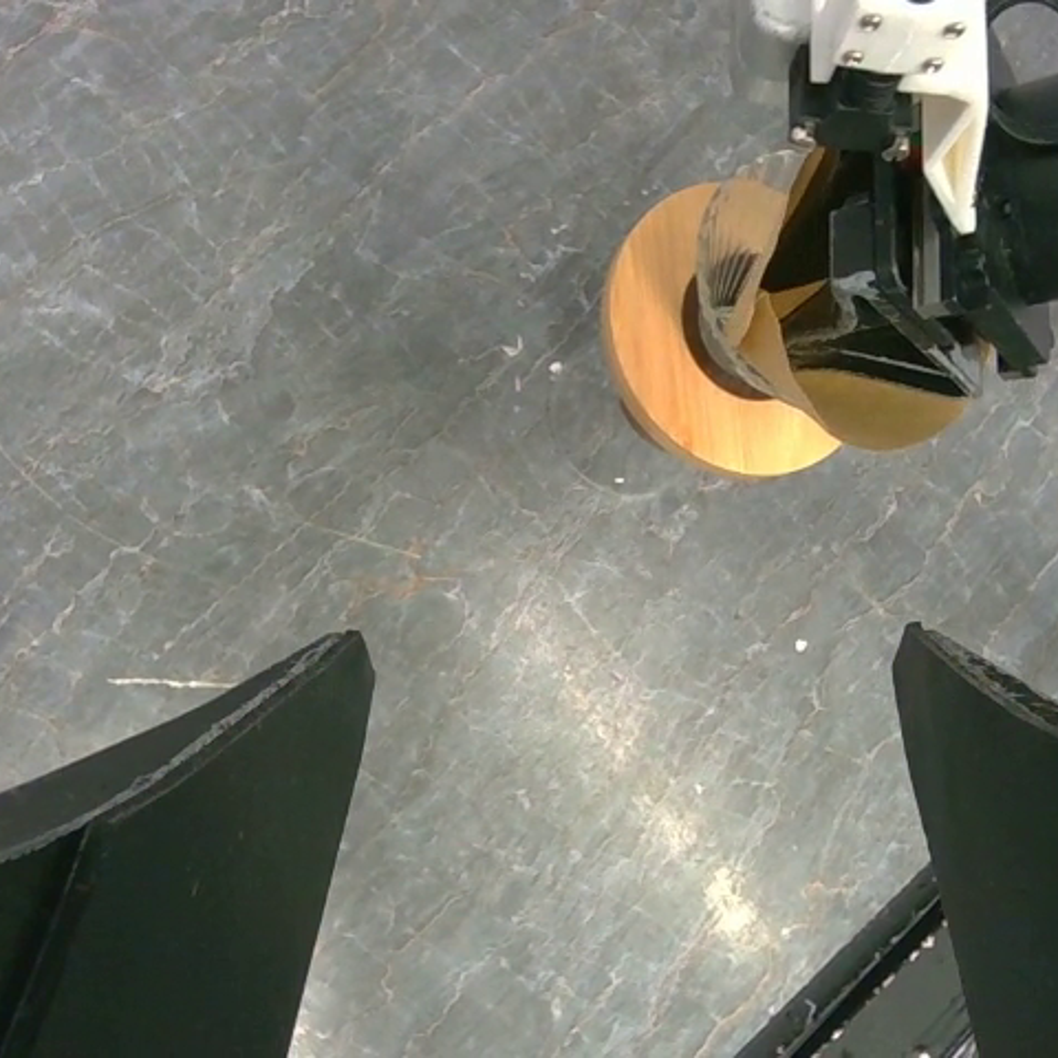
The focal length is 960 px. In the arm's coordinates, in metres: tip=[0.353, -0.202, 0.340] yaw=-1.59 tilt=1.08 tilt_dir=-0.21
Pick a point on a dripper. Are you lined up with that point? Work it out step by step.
Dripper: pixel (646, 331)
Spot straight below the gripper: (401, 678)
Error right in the image ≈ 0.070 m
Error up in the image ≈ 0.128 m
Image right, in the arm's axes = (cos(yaw), sin(yaw)) = (cos(-1.59), sin(-1.59)) = (-0.019, -1.000)
Image up, in the arm's axes = (-sin(yaw), cos(yaw)) = (1.000, -0.019)
Move = error right × image right + error up × image up = 0.070 × (-0.019, -1.000) + 0.128 × (1.000, -0.019) = (0.127, -0.072) m
New position = tip + move = (0.353, -0.202) + (0.127, -0.072) = (0.480, -0.274) m
Distance to move = √(0.127² + (-0.072)²) = 0.146 m
Lined up (within 0.02 m)? 0.146 ≥ 0.02, so no
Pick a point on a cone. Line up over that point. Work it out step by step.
Cone: pixel (907, 397)
Spot straight below the gripper: (401, 678)
Error right in the image ≈ 0.123 m
Error up in the image ≈ 0.082 m
Image right, in the arm's axes = (cos(yaw), sin(yaw)) = (cos(-1.59), sin(-1.59)) = (-0.019, -1.000)
Image up, in the arm's axes = (-sin(yaw), cos(yaw)) = (1.000, -0.019)
Move = error right × image right + error up × image up = 0.123 × (-0.019, -1.000) + 0.082 × (1.000, -0.019) = (0.080, -0.125) m
New position = tip + move = (0.353, -0.202) + (0.080, -0.125) = (0.433, -0.327) m
Distance to move = √(0.080² + (-0.125)²) = 0.148 m
Lined up before moving (within 0.02 m)? 0.148 ≥ 0.02, so no
